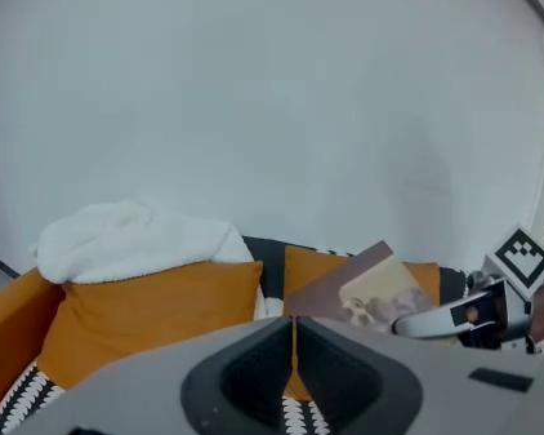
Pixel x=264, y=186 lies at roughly fifty-seven centimetres from the camera.
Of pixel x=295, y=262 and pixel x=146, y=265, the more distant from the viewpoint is pixel x=295, y=262.
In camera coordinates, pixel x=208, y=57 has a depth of forty-seven centimetres.
